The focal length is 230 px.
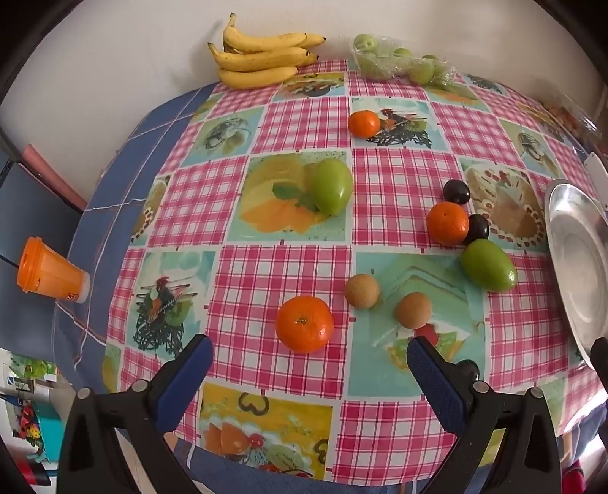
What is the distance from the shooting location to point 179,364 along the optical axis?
7.6 cm

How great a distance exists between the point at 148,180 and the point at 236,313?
28.9 centimetres

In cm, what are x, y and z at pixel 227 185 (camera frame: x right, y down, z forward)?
(-9.4, -9.5, 24.8)

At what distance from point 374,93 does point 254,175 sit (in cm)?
22.7

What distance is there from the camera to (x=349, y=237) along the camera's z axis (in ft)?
0.645

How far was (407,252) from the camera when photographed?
18.2 centimetres

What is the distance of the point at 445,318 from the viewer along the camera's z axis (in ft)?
0.515

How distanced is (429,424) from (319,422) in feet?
0.277

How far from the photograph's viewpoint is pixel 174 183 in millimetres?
272

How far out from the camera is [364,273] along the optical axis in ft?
0.598

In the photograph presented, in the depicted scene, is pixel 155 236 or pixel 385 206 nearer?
pixel 385 206

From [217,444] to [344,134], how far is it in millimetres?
349

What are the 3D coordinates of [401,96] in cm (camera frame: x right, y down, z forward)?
(13.8, -25.4, 25.8)

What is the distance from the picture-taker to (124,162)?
0.357m

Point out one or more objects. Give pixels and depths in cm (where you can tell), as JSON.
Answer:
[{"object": "green mango-like fruit", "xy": [488, 265], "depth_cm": 13.6}, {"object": "orange cup", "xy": [51, 272]}]

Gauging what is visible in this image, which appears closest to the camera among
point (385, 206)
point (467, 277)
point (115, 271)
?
point (467, 277)

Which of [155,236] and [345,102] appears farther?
[345,102]

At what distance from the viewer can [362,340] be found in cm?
16.4
